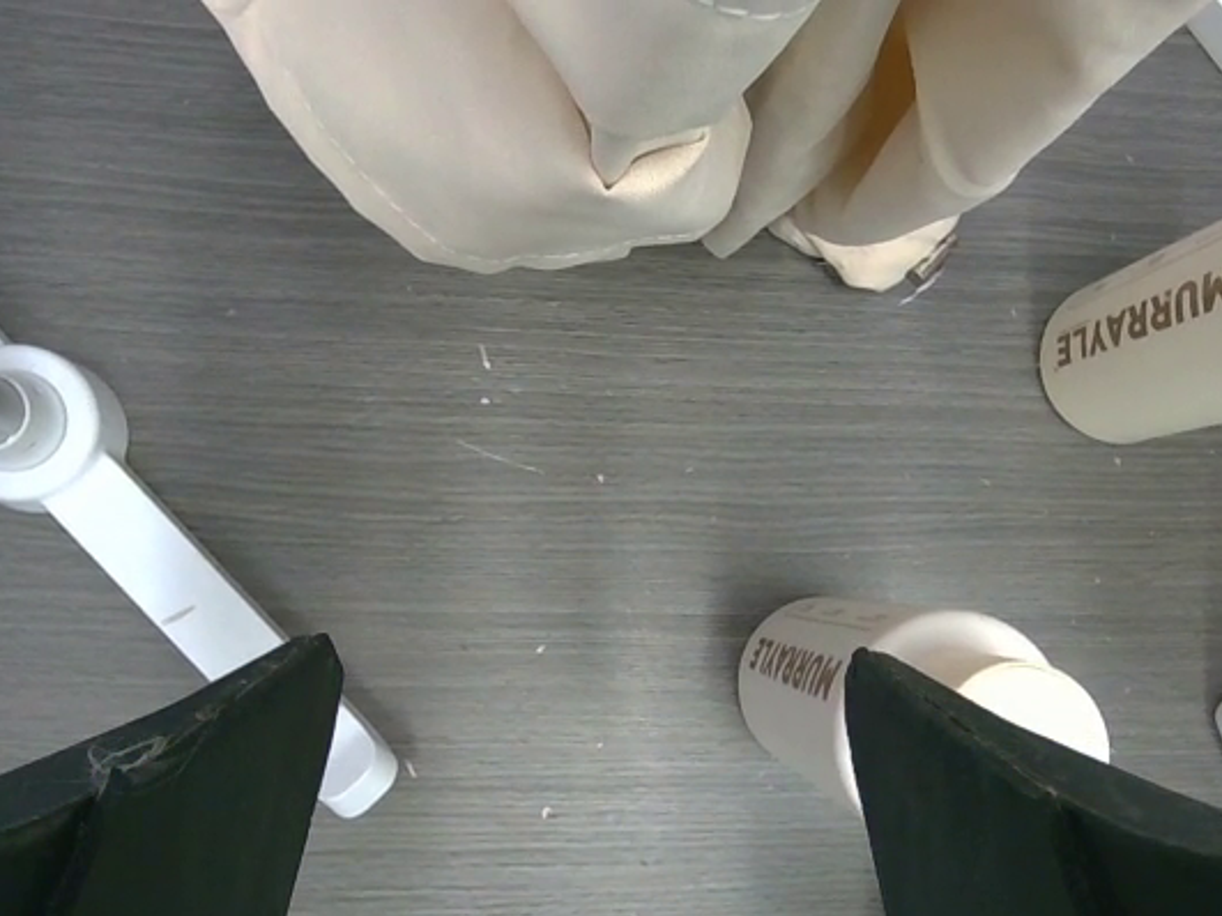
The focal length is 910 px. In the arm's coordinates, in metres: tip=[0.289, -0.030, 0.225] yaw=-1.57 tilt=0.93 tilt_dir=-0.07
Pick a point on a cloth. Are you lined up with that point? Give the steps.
Cloth: pixel (627, 116)
Spot straight below the gripper: (549, 624)
Error right in the picture ≈ -0.001 m
Error up in the picture ≈ 0.065 m
Picture right, in the arm's axes = (cos(yaw), sin(yaw)) = (cos(-1.57), sin(-1.57)) = (0.001, -1.000)
Picture up, in the arm's axes = (-sin(yaw), cos(yaw)) = (1.000, 0.001)
Move = error right × picture right + error up × picture up = -0.001 × (0.001, -1.000) + 0.065 × (1.000, 0.001) = (0.065, 0.001) m
Target = tip + move = (0.289, -0.030) + (0.065, 0.001) = (0.354, -0.029) m
Length of the move = √(0.065² + 0.001²) = 0.065 m
Lined up (within 0.02 m)? 0.065 ≥ 0.02, so no
